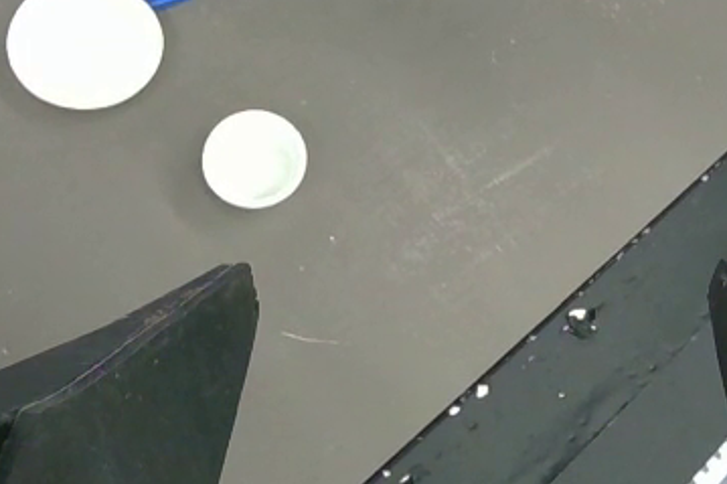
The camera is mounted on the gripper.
Question: Does the small white dish @ (254, 150) lie within pixel columns 0 to width / 2?
Answer: yes

Question: With 12 o'clock as straight ahead, which is closer to the direction of the small white dish @ (254, 150) for a viewer in front of the camera looking back at it: 9 o'clock or 3 o'clock?
Answer: 3 o'clock

